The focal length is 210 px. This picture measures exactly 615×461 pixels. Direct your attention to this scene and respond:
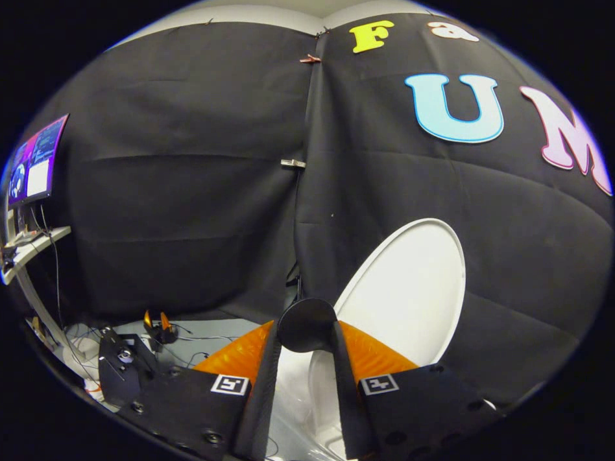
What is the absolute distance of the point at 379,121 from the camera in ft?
2.293

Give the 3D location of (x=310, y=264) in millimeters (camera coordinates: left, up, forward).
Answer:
(-15, -200, 1069)

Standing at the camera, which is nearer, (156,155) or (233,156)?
(156,155)

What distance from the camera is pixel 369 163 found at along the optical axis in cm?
77.2

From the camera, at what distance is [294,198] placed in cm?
101.7

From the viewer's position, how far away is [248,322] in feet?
3.565

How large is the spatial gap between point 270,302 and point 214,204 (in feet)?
2.259

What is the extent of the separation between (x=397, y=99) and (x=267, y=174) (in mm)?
654

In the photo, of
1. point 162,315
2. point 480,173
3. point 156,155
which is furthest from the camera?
point 162,315

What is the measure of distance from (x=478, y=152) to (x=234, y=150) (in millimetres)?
862

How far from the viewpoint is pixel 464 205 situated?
489 mm

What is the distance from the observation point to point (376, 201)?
777mm

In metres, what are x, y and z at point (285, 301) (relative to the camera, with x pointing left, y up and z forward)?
(0.126, -0.469, 1.154)

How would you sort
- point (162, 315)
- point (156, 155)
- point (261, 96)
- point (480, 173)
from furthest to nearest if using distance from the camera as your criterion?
point (162, 315)
point (261, 96)
point (156, 155)
point (480, 173)

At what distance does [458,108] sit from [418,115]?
0.160 meters

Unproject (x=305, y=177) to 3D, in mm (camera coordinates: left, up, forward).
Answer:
(11, 282, 967)

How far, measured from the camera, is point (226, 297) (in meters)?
1.014

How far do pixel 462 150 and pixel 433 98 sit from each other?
9.86 inches

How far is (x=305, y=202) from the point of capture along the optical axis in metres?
0.993

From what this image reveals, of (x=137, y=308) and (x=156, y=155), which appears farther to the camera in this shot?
(x=137, y=308)

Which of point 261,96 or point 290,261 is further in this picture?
point 290,261

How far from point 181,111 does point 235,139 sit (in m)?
0.277

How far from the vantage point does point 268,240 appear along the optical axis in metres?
1.035
